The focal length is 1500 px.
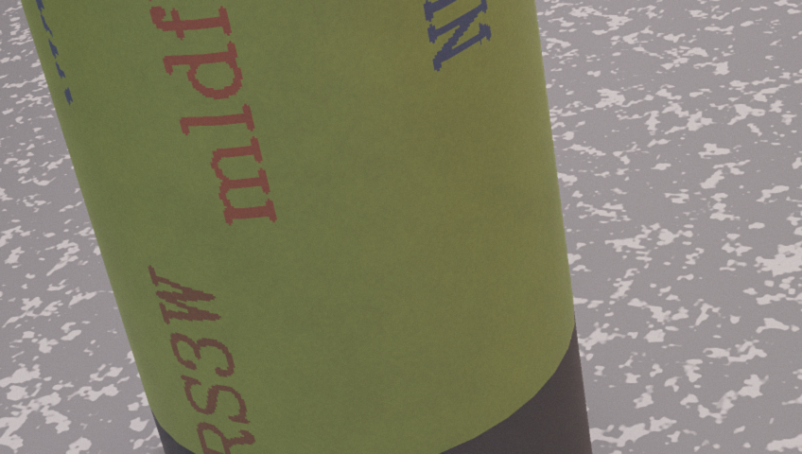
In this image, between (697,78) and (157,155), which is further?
(697,78)

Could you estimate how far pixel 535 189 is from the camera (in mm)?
229

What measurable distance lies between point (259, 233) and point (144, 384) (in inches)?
2.12

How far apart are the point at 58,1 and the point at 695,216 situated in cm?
19.2

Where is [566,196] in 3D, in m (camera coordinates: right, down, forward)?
(0.041, -0.008, 0.370)

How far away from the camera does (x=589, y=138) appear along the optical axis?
0.393 metres

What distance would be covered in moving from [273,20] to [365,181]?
27mm

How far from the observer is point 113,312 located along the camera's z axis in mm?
358

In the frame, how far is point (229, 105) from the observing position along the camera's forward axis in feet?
0.651

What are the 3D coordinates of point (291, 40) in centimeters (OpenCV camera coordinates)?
(-1.4, -2.4, 19.4)

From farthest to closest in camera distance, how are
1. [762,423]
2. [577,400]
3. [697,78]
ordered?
[697,78], [762,423], [577,400]

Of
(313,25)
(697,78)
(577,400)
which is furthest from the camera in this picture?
(697,78)

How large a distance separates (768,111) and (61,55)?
0.231 meters

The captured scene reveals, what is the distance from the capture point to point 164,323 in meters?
0.227

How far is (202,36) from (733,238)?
0.182 meters

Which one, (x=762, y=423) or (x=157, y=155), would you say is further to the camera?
(x=762, y=423)

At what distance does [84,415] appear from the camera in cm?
32.4

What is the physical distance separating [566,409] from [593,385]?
54 millimetres

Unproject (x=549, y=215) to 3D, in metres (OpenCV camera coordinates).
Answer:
(0.023, -0.002, 0.235)

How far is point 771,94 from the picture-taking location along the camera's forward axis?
0.397m

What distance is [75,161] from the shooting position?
226 millimetres

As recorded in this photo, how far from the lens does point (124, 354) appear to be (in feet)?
1.123
